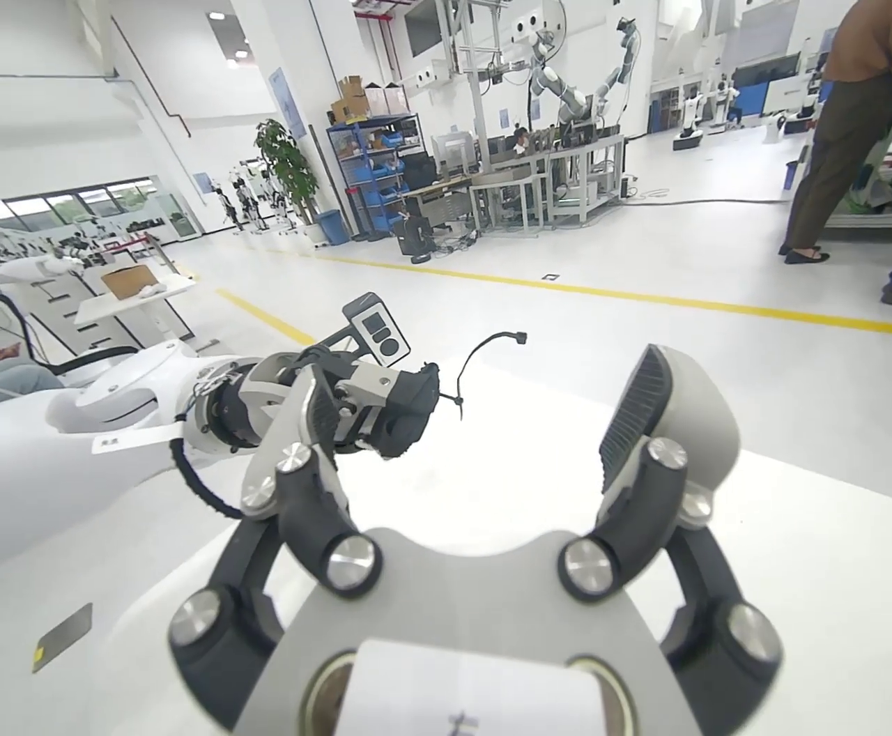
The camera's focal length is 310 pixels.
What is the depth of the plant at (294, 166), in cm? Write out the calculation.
Real size ≈ 50.8 cm
Opposite edges: (277, 178), (306, 159)
Size in pixels = sqrt((306 - 277)^2 + (178 - 159)^2) = 35 px
Distance = focal length * real size / size in pixels = 310 * 50.8 / 35 = 449.9 cm
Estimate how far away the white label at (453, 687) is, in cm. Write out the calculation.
Real size ≈ 3.5 cm
Opposite edges: (348, 687), (598, 687)
Size in pixels = 598 - 348 = 250 px
Distance = focal length * real size / size in pixels = 310 * 3.5 / 250 = 4.3 cm
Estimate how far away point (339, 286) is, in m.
3.42
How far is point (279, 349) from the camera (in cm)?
232.3
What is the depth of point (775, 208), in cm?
287.8
